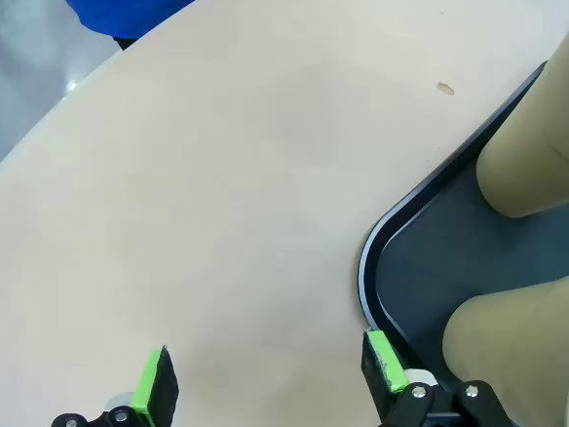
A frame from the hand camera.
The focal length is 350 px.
What's the range from the camera to point (303, 326)? Answer in a sentence. Point (303, 326) sits about 23.7 cm away.
What's the range from the camera to point (277, 195)? Answer in a sentence. Point (277, 195) sits about 25.9 cm away.
What's the range from the camera to point (363, 103)? Answer in a sentence. Point (363, 103) sits about 26.9 cm away.
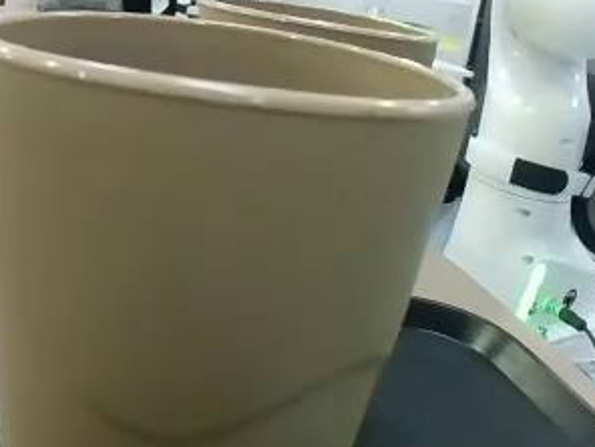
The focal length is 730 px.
What's the range from the camera to point (228, 383)? Answer in a sentence. Point (228, 383) sits about 10.3 cm away.
What's the range from the camera to point (147, 188)? Answer in a sentence. Point (147, 188) sits about 8.8 cm away.
What's the range from the camera to point (431, 343)? Answer in a sentence. Point (431, 343) sits about 37.2 cm away.
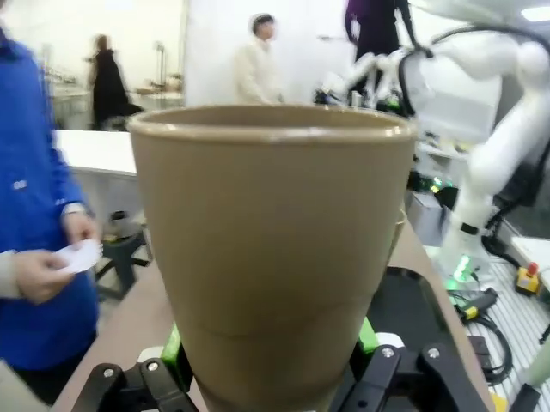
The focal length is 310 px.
What's the range from the camera to point (412, 348)? Answer in a sentence. Point (412, 348) sits about 41.9 cm away.
What's the range from the camera to point (103, 262)? Answer in a sentence. Point (103, 262) sits about 166.9 cm away.
What's the range from the camera to point (24, 319)? Answer in a sentence. Point (24, 319) sits about 41.5 cm away.
